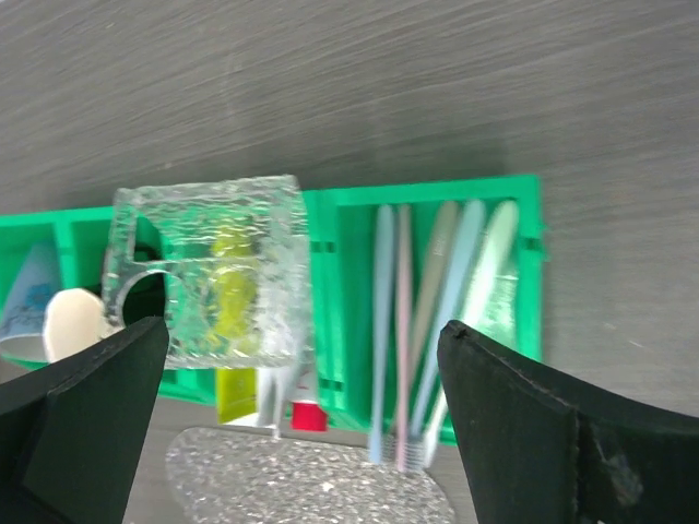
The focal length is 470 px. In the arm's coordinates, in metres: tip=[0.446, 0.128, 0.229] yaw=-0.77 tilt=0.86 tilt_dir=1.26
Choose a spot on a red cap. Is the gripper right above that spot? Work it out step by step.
Red cap: pixel (308, 417)
Where the gripper would land: (431, 263)
Offset right in the picture: about -0.070 m
Offset up in the picture: about -0.107 m
Picture right, in the arm's axes = (cos(yaw), sin(yaw)) = (cos(-0.77), sin(-0.77)) = (0.718, -0.696)
Picture up, in the arm's axes = (-sin(yaw), cos(yaw)) = (0.696, 0.718)
Move = offset right * picture right + offset up * picture up = -0.070 * (0.718, -0.696) + (-0.107) * (0.696, 0.718) = (-0.125, -0.028) m
New position = tip + move = (0.446, 0.128) + (-0.125, -0.028) = (0.321, 0.100) m
Distance to move = sqrt((-0.125)^2 + (-0.028)^2) = 0.128 m
Lined up (within 0.02 m)? 0.128 >= 0.02, so no
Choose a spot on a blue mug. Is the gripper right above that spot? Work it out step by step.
Blue mug: pixel (19, 333)
Where the gripper would land: (431, 263)
Offset right in the picture: about -0.326 m
Offset up in the picture: about -0.069 m
Picture right, in the arm's axes = (cos(yaw), sin(yaw)) = (cos(-0.77), sin(-0.77)) = (0.718, -0.696)
Picture up, in the arm's axes = (-sin(yaw), cos(yaw)) = (0.696, 0.718)
Move = offset right * picture right + offset up * picture up = -0.326 * (0.718, -0.696) + (-0.069) * (0.696, 0.718) = (-0.282, 0.177) m
New position = tip + move = (0.446, 0.128) + (-0.282, 0.177) = (0.164, 0.305) m
Distance to move = sqrt((-0.282)^2 + 0.177^2) = 0.333 m
Lined up (within 0.02 m)? 0.333 >= 0.02, so no
